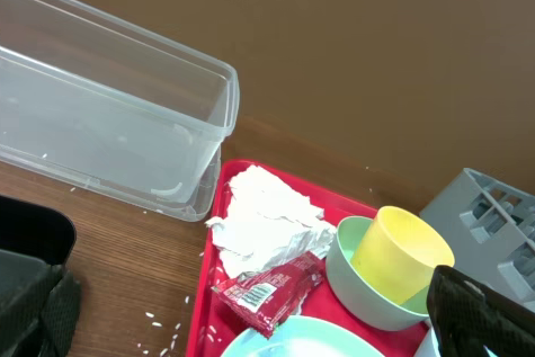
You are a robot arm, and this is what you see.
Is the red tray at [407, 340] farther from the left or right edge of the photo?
left
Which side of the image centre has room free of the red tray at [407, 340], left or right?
left
